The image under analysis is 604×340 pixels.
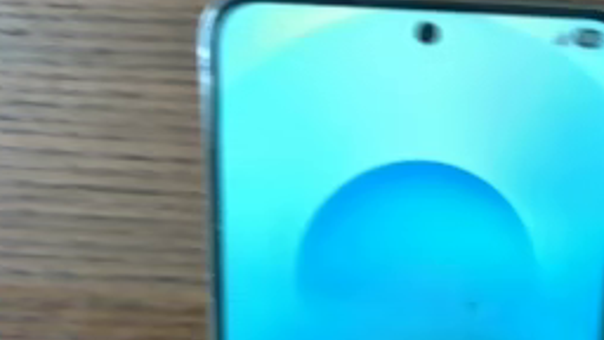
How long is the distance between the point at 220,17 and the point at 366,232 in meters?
0.044

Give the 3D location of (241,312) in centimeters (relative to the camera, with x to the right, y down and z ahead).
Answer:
(-1.0, 2.6, 14.1)

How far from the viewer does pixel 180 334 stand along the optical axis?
5.82 inches

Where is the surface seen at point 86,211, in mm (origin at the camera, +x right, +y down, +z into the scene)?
(-37, 8, 146)

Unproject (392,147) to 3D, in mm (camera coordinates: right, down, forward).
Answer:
(16, -4, 134)

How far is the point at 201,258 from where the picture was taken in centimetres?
14.5

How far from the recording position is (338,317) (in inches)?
5.47

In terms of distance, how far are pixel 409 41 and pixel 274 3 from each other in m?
0.024

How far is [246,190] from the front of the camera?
13.7 centimetres

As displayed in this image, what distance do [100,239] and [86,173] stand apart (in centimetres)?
1.2

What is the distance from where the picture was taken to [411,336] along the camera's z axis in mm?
139

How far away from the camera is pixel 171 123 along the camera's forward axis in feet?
0.466

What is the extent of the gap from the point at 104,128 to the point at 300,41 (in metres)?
0.038

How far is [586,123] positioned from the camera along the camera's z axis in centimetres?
13.1

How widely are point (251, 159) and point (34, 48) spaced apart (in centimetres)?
4.1

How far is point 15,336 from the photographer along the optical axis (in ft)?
0.496

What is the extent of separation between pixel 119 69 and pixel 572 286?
3.51 inches

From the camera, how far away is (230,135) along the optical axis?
5.37 inches
